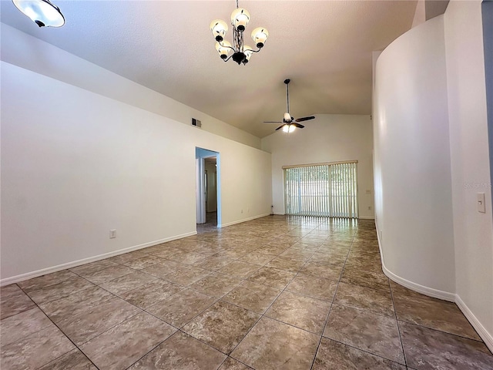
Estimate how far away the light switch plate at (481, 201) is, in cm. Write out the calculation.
Edges: (480, 192), (481, 213)
Real size ≈ 14.1 cm
Size in the image = √((481 − 480)² + (213 − 192)²) = 21 px
Focal length ≈ 190 px
Distance = focal length × real size / size in the image = 190 × 14.1 / 21 = 127.6 cm
